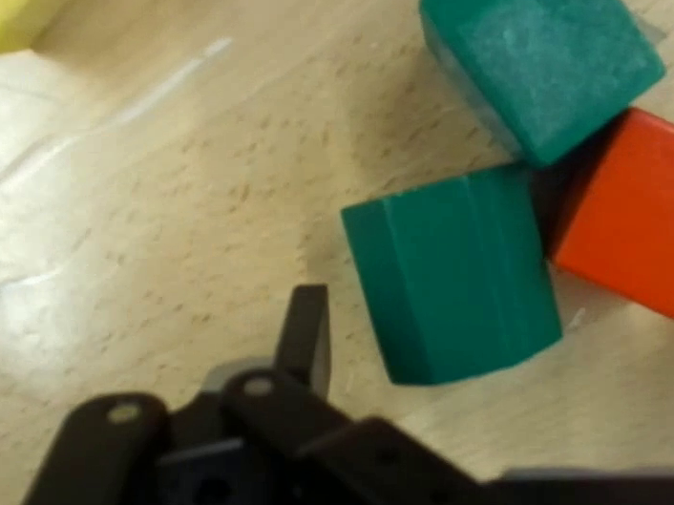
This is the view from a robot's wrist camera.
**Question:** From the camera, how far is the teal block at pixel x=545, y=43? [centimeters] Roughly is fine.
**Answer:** approximately 13 cm

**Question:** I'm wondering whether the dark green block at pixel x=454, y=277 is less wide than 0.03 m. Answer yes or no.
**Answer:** no

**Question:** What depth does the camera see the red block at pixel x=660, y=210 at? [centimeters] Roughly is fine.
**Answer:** approximately 15 cm

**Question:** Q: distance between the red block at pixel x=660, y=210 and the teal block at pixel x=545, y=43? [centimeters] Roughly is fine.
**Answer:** approximately 4 cm

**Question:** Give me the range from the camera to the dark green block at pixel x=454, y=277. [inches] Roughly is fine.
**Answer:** approximately 6 in

